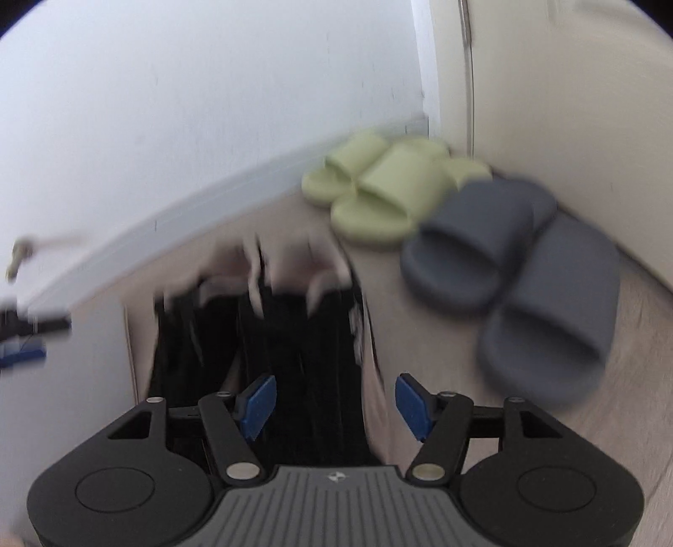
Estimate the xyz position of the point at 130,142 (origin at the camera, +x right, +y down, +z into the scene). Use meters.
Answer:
(-0.293, -0.225, 0.323)

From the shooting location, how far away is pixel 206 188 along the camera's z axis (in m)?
0.421

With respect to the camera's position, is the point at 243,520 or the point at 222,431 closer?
the point at 243,520

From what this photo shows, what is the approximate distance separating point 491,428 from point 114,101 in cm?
50.5

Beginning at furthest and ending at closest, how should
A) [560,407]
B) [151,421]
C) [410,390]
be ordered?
[560,407], [410,390], [151,421]

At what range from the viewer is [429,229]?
0.283 meters

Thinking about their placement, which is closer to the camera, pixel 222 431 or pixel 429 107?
pixel 222 431

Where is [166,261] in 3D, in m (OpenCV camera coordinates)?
(-0.252, -0.062, 0.406)

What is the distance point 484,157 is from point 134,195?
54.7 cm

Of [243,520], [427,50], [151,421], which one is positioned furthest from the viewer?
[427,50]

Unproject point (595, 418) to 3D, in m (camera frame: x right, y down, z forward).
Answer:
(0.198, 0.089, 0.168)

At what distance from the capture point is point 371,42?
376mm

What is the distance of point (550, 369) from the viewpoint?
18.2 cm

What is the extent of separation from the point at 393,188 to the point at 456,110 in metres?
0.249

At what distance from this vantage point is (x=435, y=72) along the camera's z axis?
404mm

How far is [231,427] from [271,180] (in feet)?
1.504

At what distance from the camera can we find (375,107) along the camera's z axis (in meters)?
0.463

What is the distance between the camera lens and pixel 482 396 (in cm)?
20.7

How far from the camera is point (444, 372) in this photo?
0.746 ft

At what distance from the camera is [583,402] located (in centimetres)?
18.0

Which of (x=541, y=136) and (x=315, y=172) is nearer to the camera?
(x=541, y=136)

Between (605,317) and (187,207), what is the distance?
1.723 feet

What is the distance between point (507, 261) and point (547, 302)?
0.071 m
